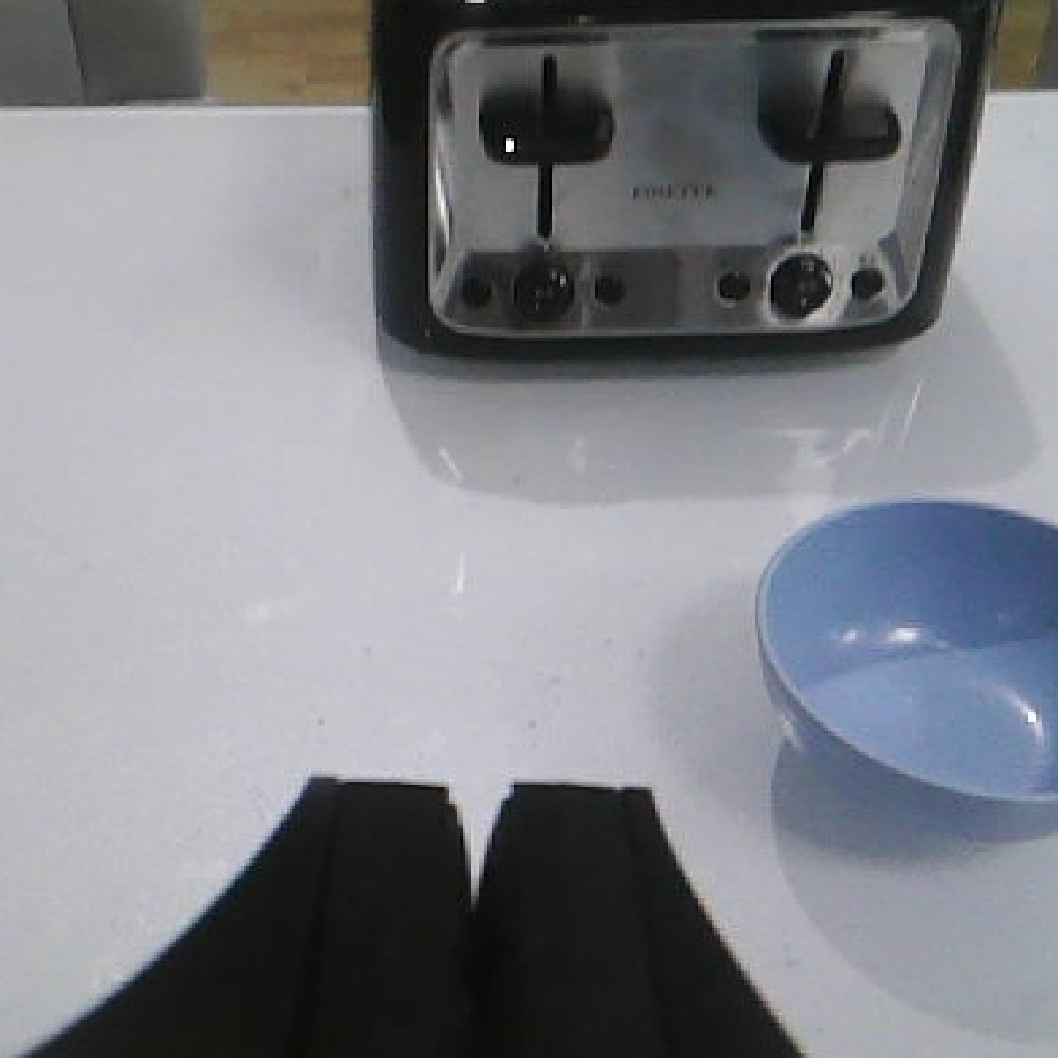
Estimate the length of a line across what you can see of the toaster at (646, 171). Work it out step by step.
Physical size ~ 25.3 cm
Edge pixels: (374, 171), (967, 171)
Apparent size = 967 - 374 = 593 px
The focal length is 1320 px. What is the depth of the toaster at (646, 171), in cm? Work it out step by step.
Distance from the camera = focal length * physical size / apparent size = 1320 * 25.3 / 593 = 56.3 cm
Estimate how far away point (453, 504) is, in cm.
55.8
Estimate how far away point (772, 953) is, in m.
0.404
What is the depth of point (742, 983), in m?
0.089
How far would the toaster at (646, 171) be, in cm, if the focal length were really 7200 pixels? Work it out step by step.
Distance from the camera = focal length * physical size / apparent size = 7200 * 25.3 / 593 = 307.2 cm
